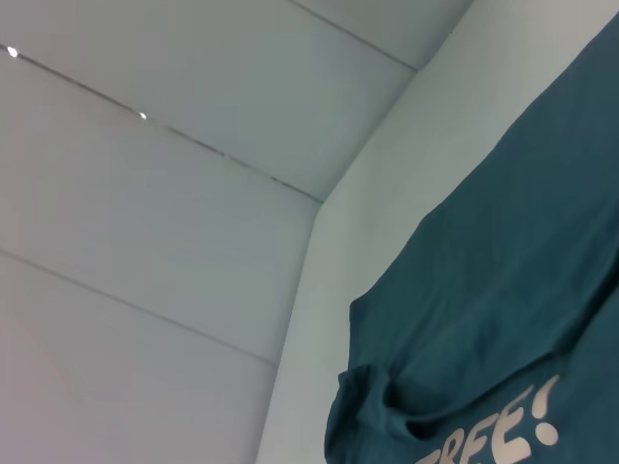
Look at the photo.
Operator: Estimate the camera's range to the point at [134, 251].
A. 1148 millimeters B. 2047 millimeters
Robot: A.
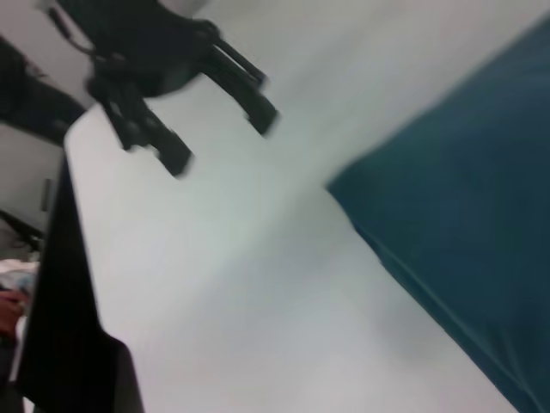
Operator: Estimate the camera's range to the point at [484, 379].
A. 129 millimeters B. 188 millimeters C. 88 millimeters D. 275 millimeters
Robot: D.
